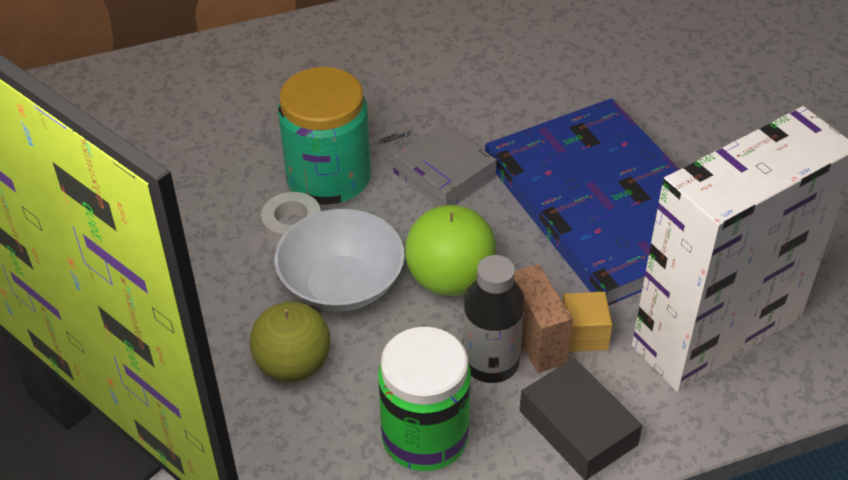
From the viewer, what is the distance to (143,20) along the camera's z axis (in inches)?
55.99

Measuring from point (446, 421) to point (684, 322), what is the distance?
213mm

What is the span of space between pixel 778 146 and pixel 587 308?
0.22 metres

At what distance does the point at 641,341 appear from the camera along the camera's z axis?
1.06m

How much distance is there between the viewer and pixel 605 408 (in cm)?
100.0

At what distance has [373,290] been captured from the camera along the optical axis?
112.0 centimetres

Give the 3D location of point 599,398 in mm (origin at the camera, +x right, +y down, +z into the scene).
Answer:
(145, 131, 1006)

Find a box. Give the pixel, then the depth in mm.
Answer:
(543, 320), 1020 mm

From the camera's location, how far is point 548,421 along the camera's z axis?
99.5 cm

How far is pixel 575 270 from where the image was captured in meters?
1.14

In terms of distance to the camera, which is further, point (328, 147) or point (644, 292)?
point (328, 147)

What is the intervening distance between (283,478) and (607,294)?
335 millimetres

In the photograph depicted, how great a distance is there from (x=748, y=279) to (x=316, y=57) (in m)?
0.59

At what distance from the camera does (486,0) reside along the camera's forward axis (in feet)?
4.69

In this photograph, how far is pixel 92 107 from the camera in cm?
130.6

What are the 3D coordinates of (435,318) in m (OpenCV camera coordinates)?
(0.010, 0.071, 1.104)

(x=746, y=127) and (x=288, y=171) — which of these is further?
(x=746, y=127)

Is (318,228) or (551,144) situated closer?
(318,228)
